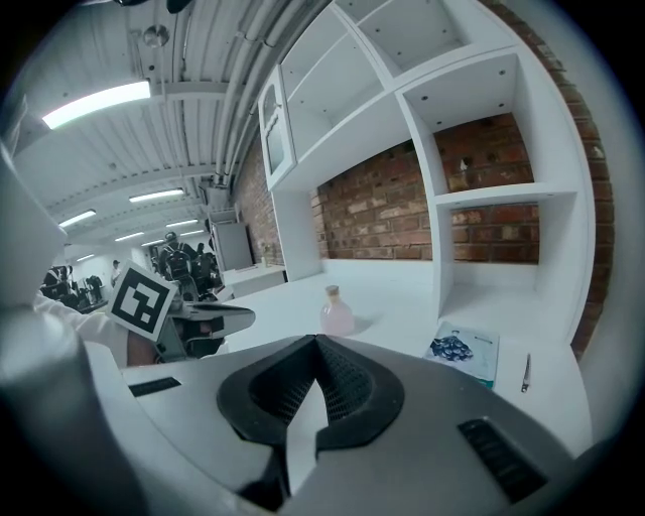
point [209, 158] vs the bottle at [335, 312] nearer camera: the bottle at [335, 312]
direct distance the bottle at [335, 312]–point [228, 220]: 332 centimeters
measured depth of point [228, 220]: 284 centimeters
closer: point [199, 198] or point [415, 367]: point [415, 367]
